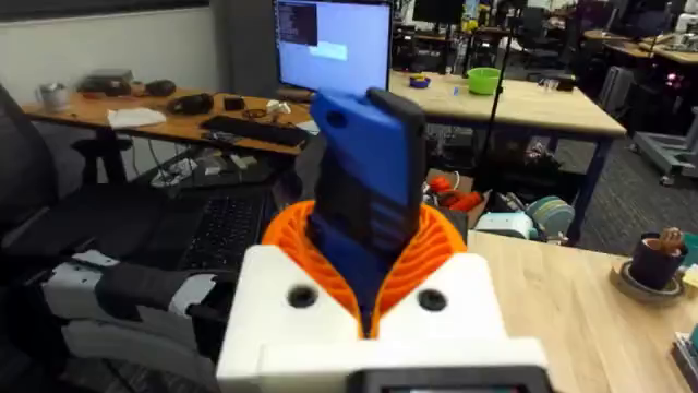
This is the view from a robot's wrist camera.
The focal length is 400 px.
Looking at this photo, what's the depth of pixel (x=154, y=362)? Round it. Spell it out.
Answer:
forty-five centimetres
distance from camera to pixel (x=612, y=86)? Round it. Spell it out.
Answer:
five hundred forty-three centimetres
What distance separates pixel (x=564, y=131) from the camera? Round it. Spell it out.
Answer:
two hundred fifty-two centimetres
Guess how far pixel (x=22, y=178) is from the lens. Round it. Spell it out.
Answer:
one hundred sixty-five centimetres
